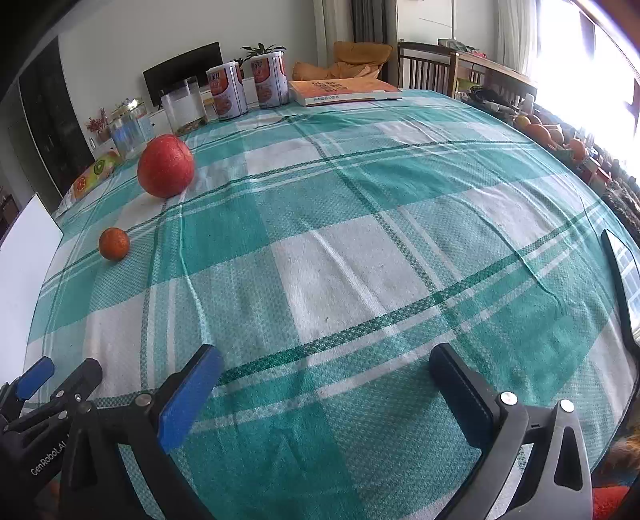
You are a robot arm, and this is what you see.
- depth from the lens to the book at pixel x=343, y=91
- 14.5in
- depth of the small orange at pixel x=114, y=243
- 6.0in
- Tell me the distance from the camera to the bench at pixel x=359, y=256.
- 5.9in
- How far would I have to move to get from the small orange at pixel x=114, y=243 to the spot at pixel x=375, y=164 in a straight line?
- 9.9in
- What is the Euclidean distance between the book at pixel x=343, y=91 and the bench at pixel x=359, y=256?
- 15.7in
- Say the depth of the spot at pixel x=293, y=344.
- 4.6in
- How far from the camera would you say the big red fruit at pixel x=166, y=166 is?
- 7.2in
